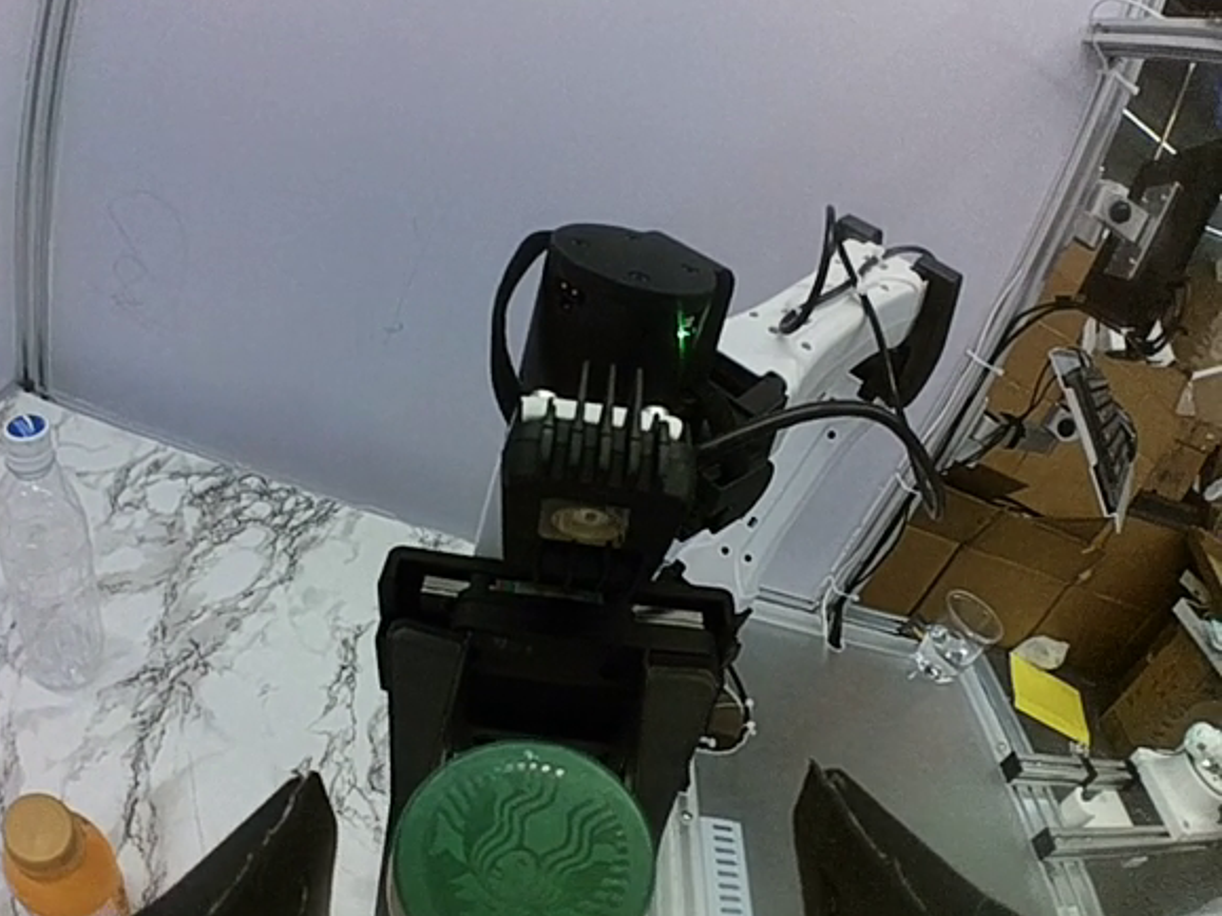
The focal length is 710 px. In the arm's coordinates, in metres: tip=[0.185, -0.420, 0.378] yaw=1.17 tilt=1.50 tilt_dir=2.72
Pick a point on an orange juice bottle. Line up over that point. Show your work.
Orange juice bottle: pixel (62, 881)
Going straight down, the gripper lands at: (566, 817)
Error right in the image ~ -0.162 m
Error up in the image ~ 0.053 m, after correcting for the viewing angle (in raw pixels, the point is below the landing spot)
Image right, in the arm's axes = (cos(yaw), sin(yaw)) = (cos(1.17), sin(1.17)) = (0.390, 0.921)
Image up, in the arm's axes = (-sin(yaw), cos(yaw)) = (-0.921, 0.390)
Move = error right * image right + error up * image up = -0.162 * (0.390, 0.921) + 0.053 * (-0.921, 0.390) = (-0.112, -0.129) m
New position = tip + move = (0.185, -0.420) + (-0.112, -0.129) = (0.073, -0.549) m
Distance to move = sqrt((-0.112)**2 + (-0.129)**2) = 0.171 m
Lined up before moving (within 0.02 m)? 0.171 >= 0.02, so no
